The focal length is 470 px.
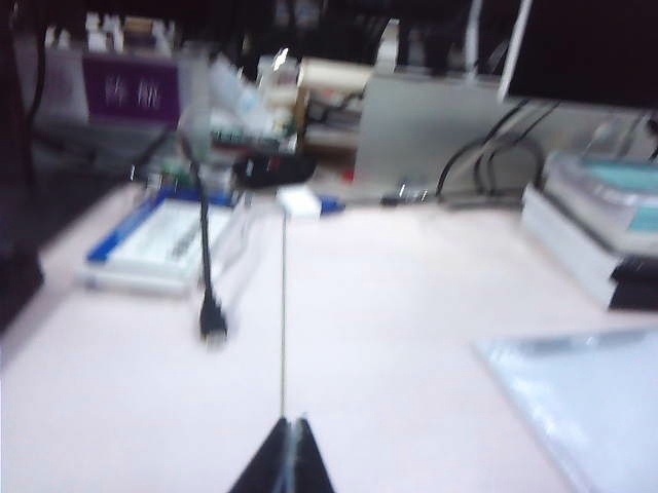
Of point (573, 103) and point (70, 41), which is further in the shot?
point (70, 41)

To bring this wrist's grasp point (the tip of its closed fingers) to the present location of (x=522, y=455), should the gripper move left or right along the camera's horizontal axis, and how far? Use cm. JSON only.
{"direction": "right", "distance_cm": 12.9}

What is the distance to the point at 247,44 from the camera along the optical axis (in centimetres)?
68.2

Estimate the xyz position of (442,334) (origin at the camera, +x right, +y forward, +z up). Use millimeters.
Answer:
(91, 404, -75)

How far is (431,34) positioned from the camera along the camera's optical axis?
0.711 m

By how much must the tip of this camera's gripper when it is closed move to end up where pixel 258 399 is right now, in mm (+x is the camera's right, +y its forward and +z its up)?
(-45, 225, -66)

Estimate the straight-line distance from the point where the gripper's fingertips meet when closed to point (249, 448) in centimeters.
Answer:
21.3

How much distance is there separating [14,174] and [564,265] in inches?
25.81

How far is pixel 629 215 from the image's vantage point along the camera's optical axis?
0.464 m

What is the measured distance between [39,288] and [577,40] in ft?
1.705

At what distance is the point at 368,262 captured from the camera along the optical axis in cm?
49.7

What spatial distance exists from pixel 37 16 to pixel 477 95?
540 mm

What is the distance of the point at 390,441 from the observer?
302 millimetres

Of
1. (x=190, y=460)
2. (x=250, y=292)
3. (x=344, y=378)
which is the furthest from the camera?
(x=250, y=292)

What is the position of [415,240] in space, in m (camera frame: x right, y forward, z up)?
(0.093, 0.553, 0.008)

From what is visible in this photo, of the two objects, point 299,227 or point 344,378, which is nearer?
point 344,378

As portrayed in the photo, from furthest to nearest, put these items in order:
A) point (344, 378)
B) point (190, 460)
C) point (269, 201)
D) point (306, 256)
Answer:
point (269, 201) > point (306, 256) > point (344, 378) > point (190, 460)

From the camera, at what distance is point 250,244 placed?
1.648 feet

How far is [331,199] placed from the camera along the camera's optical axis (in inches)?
23.84

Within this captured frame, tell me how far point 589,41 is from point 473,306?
26.5cm

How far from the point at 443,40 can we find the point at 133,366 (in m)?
0.631

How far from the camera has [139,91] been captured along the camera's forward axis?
1.852ft

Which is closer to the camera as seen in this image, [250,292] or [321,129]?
[250,292]

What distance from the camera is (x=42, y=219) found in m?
0.489

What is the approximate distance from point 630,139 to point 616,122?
31 mm

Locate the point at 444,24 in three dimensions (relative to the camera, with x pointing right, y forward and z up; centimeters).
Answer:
(16.0, 70.3, 33.5)

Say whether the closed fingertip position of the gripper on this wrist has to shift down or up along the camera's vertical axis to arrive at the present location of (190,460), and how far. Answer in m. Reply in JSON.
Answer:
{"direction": "down", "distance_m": 0.087}
